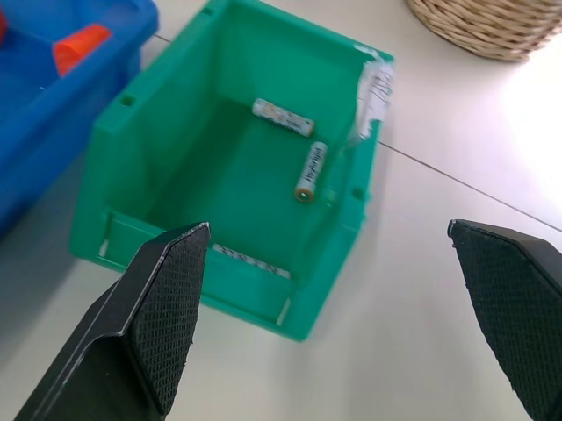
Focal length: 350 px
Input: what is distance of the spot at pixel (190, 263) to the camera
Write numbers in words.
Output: Eighty-five millimetres
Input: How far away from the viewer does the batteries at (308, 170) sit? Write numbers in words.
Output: Two hundred forty-one millimetres
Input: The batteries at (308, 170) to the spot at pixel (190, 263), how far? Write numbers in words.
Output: One hundred sixty-six millimetres
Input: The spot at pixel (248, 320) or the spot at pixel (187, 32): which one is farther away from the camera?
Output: The spot at pixel (187, 32)
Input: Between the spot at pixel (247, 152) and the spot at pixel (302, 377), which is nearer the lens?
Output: The spot at pixel (302, 377)
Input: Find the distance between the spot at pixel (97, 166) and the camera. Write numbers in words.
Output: One hundred fifty-two millimetres
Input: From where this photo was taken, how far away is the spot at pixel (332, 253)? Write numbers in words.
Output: One hundred sixty-seven millimetres
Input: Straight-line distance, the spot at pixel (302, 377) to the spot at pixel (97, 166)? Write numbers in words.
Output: One hundred fifty millimetres
